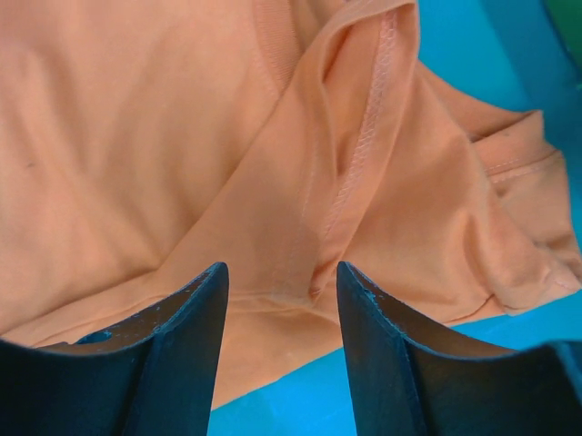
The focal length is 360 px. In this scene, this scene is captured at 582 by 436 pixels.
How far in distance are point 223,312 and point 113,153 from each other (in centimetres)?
11.1

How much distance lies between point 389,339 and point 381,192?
0.376ft

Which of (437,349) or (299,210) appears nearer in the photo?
(437,349)

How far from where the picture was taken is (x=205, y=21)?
18.0 cm

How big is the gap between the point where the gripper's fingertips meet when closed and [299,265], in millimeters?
31

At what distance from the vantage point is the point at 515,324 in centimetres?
19.3

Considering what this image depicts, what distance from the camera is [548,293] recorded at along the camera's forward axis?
153 millimetres

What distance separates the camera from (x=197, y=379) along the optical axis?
0.095 metres

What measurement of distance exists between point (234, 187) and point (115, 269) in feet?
0.258

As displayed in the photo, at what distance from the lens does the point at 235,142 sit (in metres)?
0.185

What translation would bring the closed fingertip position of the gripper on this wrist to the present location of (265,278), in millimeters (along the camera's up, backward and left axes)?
(-9, -33, 9)

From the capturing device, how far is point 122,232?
18.9 cm

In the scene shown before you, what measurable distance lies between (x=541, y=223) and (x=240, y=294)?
6.18 inches

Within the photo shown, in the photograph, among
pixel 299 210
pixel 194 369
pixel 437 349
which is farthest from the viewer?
pixel 299 210

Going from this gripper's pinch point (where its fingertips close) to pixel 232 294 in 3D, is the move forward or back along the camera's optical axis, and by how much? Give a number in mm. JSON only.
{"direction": "forward", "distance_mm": 34}

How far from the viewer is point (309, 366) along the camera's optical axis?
0.198m

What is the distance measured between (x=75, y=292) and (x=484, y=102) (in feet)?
0.778

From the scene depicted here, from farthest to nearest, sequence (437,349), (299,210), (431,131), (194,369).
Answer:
(299,210) > (431,131) > (194,369) > (437,349)

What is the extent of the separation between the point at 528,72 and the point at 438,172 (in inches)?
3.03

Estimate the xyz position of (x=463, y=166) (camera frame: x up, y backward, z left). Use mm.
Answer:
(24, -158, -77)

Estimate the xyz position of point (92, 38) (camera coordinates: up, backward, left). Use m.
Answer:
(0.095, -0.183, 0.103)

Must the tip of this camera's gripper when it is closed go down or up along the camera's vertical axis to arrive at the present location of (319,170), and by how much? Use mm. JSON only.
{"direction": "up", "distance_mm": 46}

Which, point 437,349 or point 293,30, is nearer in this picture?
point 437,349

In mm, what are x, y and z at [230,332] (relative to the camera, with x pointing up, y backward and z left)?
(-60, -192, 33)

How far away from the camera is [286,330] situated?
7.48 inches

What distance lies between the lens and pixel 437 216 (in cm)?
15.9
